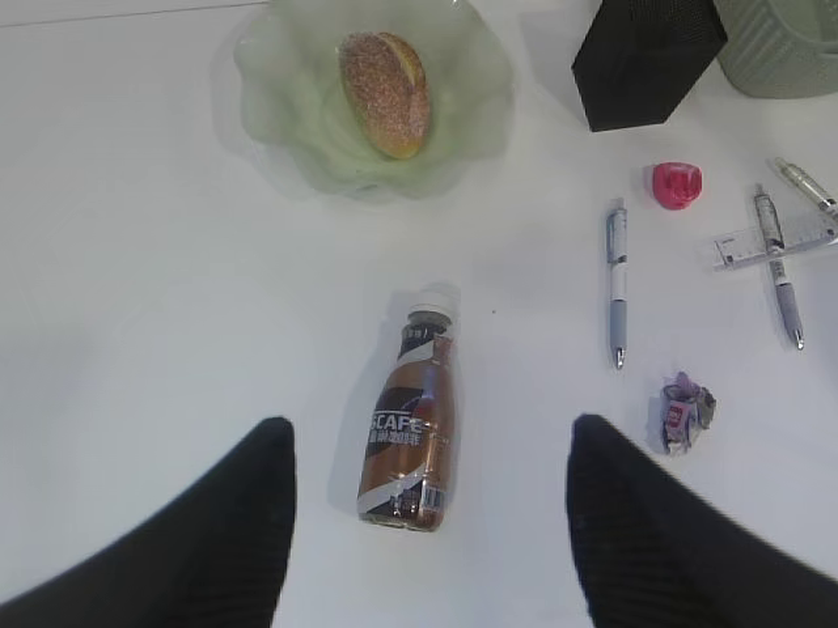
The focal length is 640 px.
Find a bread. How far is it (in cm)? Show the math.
Location: (385, 85)
Edges: (373, 34), (402, 158)
Size in pixels = √((402 − 373)² + (158 − 34)²) = 127 px
Physical size ≈ 9.8 cm
Depth = focal length × physical size / size in pixels = 640 × 9.8 / 127 = 49.4 cm
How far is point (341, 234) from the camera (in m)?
0.521
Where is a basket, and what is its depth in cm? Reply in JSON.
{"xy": [781, 52], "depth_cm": 54.1}
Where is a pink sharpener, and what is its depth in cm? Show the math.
Location: (676, 182)
Edges: (677, 162), (677, 209)
Size in pixels = 209 − 162 = 47 px
Physical size ≈ 4.0 cm
Depth = focal length × physical size / size in pixels = 640 × 4.0 / 47 = 54.5 cm
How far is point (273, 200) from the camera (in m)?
0.525
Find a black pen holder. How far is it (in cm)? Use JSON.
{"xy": [647, 49], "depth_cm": 47.6}
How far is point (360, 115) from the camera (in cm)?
51.7
